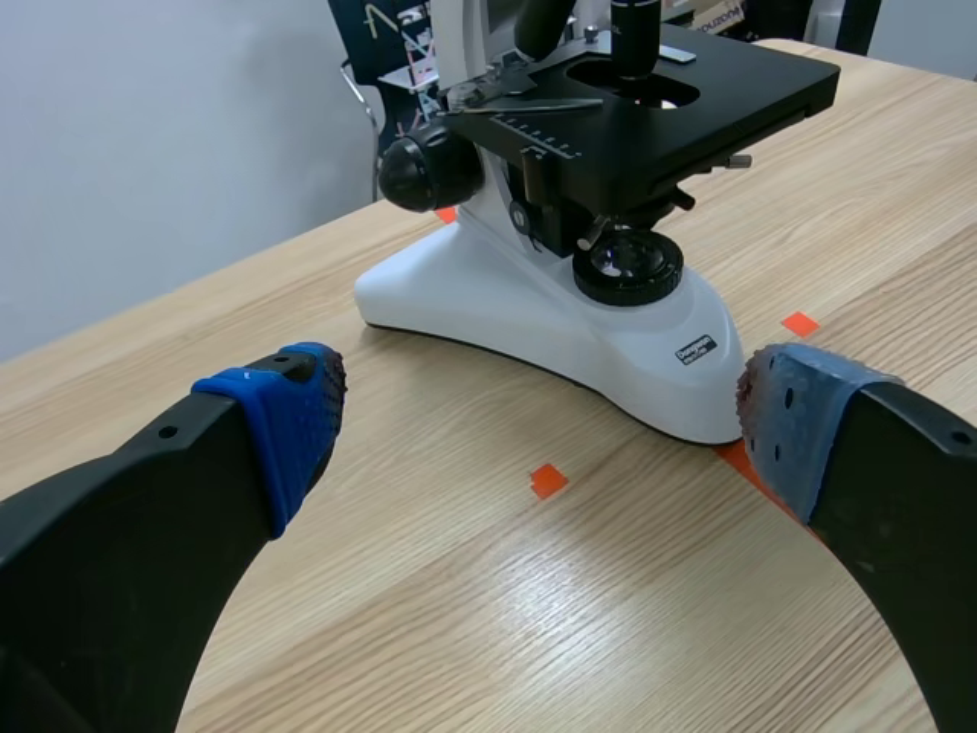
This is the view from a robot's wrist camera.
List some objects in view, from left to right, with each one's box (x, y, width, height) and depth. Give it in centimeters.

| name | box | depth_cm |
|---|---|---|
| black chair | [330, 0, 107, 200] | 124.9 |
| white and black microscope | [354, 0, 486, 444] | 24.4 |
| orange tape piece | [531, 464, 38, 35] | 35.6 |
| orange tape piece | [716, 441, 82, 80] | 34.8 |
| orange tape piece | [782, 312, 38, 27] | 41.3 |

